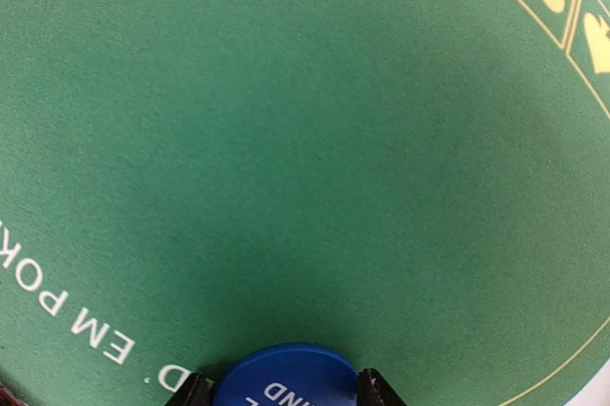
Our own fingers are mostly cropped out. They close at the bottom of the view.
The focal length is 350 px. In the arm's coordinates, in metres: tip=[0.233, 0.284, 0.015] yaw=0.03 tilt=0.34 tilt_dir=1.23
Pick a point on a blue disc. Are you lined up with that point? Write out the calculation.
Blue disc: pixel (285, 403)
Where the gripper would land: (284, 389)
Gap right in the image ≈ 0.000 m
Gap up in the image ≈ -0.001 m
Image right, in the arm's axes = (cos(yaw), sin(yaw)) = (cos(0.03), sin(0.03)) = (1.000, 0.030)
Image up, in the arm's axes = (-sin(yaw), cos(yaw)) = (-0.030, 1.000)
Move = gap right · image right + gap up · image up = 0.000 · (1.000, 0.030) + (-0.001) · (-0.030, 1.000) = (0.000, -0.001) m
New position = tip + move = (0.233, 0.284) + (0.000, -0.001) = (0.233, 0.283) m
Length of the move = √(0.000² + (-0.001)²) = 0.001 m
Lined up (within 0.02 m)? 0.001 < 0.02, so yes
